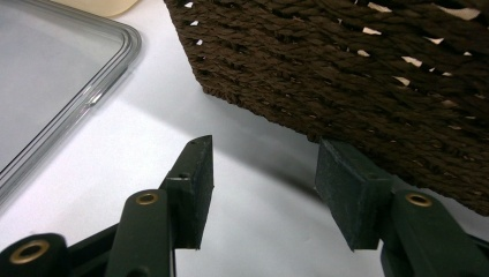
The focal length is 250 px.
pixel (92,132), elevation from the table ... 0.0 centimetres.
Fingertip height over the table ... 3.0 centimetres.
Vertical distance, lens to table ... 13.1 centimetres.
